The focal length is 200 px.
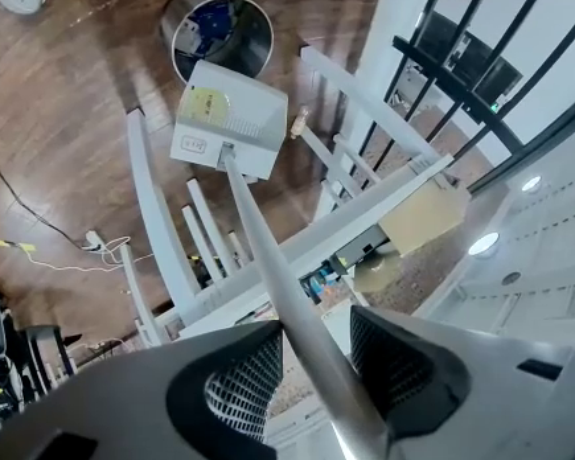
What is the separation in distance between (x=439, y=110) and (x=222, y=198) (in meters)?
6.593

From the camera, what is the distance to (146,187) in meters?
0.468

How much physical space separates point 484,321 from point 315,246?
361.3 centimetres

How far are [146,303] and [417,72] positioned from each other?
296.79 inches

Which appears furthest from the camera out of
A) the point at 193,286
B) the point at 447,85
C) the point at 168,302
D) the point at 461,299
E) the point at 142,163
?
the point at 461,299

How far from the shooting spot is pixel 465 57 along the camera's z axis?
2.778m

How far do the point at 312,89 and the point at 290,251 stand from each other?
0.934 m

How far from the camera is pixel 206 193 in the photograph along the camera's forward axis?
4.043ft

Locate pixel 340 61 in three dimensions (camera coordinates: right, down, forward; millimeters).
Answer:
(240, -855, 785)

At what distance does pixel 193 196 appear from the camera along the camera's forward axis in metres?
1.024

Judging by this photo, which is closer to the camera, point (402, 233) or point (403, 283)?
point (402, 233)

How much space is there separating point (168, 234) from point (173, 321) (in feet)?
10.796

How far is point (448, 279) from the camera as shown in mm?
3112

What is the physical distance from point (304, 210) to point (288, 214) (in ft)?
0.939

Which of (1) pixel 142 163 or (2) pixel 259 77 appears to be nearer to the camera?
(1) pixel 142 163

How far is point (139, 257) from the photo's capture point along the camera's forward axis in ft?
4.554

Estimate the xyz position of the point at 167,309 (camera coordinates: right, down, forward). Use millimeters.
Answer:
(-1806, 1197, 2760)

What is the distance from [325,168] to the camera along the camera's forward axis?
1.822 metres

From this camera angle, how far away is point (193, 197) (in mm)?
1024

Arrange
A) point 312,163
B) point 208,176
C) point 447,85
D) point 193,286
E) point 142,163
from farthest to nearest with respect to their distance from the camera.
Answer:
1. point 312,163
2. point 208,176
3. point 447,85
4. point 142,163
5. point 193,286

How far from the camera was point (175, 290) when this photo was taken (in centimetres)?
40.0

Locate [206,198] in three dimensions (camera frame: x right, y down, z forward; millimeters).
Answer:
(-527, -195, 1272)

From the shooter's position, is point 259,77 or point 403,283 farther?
point 403,283
